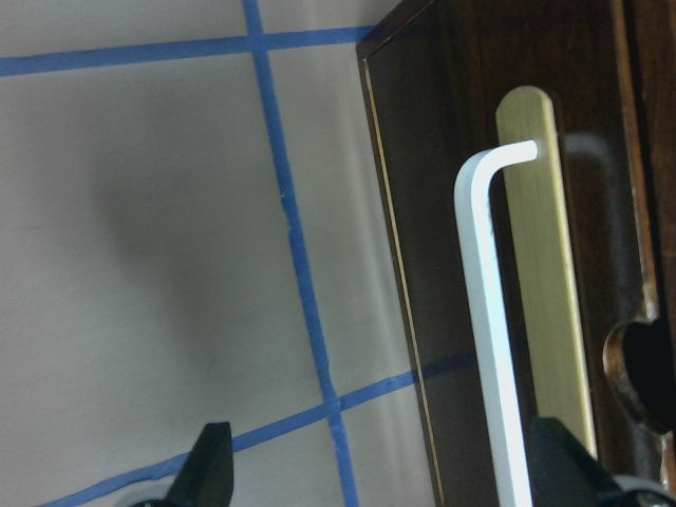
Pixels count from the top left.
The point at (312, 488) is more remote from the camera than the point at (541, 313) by 14.7 cm.
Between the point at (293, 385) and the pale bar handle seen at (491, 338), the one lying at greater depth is the point at (293, 385).
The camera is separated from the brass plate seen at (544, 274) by 19.8 cm.
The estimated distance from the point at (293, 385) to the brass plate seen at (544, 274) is 20.0 cm.
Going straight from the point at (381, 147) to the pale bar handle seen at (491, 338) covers 16.8 cm.
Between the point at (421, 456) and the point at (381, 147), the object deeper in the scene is the point at (421, 456).
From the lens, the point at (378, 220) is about 34.8 cm away.
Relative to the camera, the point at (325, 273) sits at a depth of 33.8 cm.
